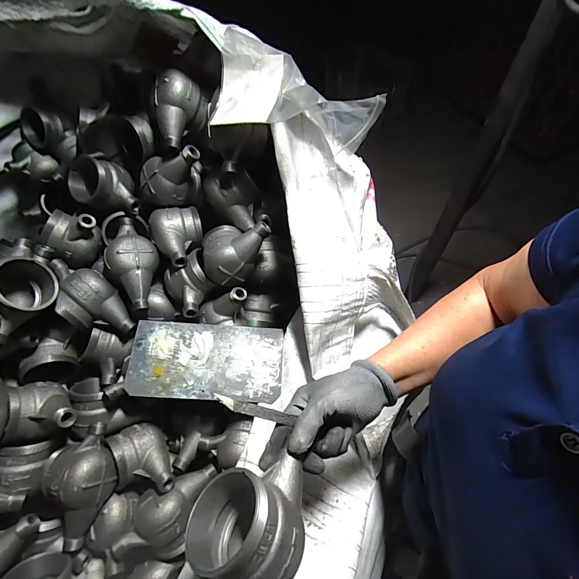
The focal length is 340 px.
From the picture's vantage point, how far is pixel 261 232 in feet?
1.749

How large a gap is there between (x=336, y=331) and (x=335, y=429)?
0.655 ft

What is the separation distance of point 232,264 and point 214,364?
16.3 cm

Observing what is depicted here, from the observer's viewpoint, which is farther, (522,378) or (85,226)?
(85,226)

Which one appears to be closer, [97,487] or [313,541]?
[313,541]

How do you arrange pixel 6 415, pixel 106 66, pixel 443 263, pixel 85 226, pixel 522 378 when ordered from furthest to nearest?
1. pixel 443 263
2. pixel 106 66
3. pixel 85 226
4. pixel 6 415
5. pixel 522 378

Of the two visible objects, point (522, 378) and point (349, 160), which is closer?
point (522, 378)

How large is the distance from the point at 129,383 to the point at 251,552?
340mm

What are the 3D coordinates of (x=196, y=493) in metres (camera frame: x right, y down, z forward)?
(-0.142, 0.312, 0.514)

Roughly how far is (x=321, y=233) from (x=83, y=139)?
45.8 centimetres

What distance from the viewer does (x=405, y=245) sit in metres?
1.730

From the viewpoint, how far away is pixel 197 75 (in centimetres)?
63.9

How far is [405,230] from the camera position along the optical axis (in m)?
1.696

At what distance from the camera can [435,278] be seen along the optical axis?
4.841 feet

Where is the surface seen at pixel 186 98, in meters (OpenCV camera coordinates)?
(-0.154, -0.286, 0.503)

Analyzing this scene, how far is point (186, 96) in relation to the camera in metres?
0.501

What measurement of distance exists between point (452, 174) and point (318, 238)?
136.0cm

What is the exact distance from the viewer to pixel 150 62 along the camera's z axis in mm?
643

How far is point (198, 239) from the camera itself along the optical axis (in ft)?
1.952

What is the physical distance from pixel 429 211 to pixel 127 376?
159.6 cm

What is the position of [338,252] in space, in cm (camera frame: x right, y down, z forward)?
(7.4, -5.6, 50.4)

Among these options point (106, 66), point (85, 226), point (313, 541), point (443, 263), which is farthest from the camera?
point (443, 263)

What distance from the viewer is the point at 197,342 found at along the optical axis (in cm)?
54.6
